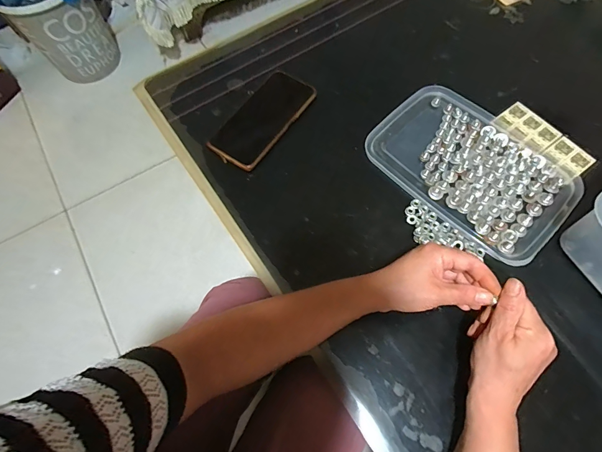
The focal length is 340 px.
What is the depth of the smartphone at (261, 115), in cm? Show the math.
Edge pixels: (297, 79), (223, 161)
Real size across the line of sight ≈ 15.4 cm
Size in the image = √((297 - 223)² + (161 - 79)²) = 110 px
Distance = focal length × real size / size in the image = 340 × 15.4 / 110 = 47.6 cm
